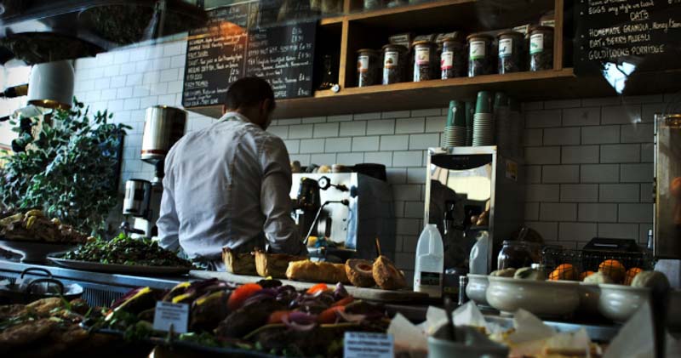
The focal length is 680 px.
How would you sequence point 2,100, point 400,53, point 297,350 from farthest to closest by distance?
point 2,100, point 400,53, point 297,350

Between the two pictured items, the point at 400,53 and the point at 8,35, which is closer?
the point at 8,35

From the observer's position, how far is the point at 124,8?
2.08 m

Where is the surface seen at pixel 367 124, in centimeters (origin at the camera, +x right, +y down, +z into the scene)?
(20, -40, 502)

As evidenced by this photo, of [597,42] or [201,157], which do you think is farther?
[597,42]

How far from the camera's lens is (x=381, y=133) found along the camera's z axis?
495cm

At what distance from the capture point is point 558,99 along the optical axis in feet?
13.9

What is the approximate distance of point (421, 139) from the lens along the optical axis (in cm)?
476

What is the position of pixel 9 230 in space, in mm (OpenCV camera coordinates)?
(-1284, 198, 2641)

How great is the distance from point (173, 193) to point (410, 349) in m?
2.19

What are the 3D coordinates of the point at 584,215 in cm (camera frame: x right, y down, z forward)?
(147, 22, 410)

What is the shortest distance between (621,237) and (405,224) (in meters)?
1.40

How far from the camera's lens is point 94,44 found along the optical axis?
7.75 ft

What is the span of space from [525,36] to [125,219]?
4.05 meters

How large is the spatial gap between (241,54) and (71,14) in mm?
3137

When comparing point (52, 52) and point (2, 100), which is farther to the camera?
point (2, 100)

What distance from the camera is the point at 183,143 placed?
304 cm

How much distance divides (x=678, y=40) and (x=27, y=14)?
9.98 ft

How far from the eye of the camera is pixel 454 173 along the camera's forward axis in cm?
403

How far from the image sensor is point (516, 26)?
4352mm

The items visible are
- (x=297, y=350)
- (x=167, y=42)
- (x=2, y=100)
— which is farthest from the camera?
(x=2, y=100)

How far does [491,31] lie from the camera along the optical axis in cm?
455

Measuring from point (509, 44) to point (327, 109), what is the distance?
152cm
